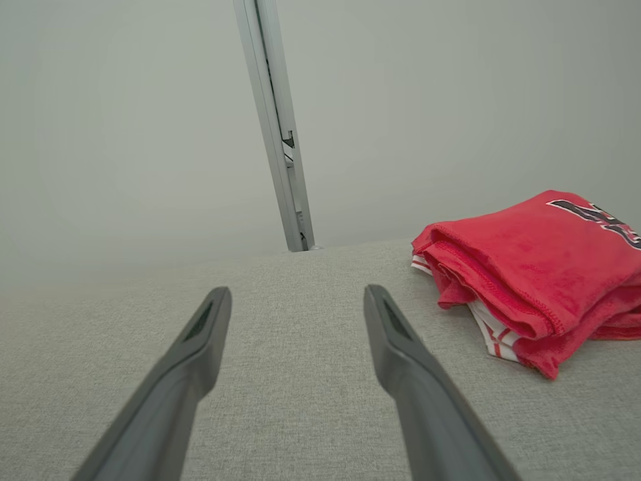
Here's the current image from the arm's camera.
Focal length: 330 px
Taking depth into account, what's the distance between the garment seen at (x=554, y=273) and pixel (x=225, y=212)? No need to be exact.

0.56 m

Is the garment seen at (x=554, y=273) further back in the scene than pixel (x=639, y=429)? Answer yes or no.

yes

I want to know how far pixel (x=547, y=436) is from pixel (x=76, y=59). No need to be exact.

0.78 m

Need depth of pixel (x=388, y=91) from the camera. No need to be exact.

0.58 m

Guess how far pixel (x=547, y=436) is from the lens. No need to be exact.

0.19 m

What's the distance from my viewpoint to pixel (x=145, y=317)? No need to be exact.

0.36 m

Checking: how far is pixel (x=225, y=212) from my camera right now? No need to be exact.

0.67 m

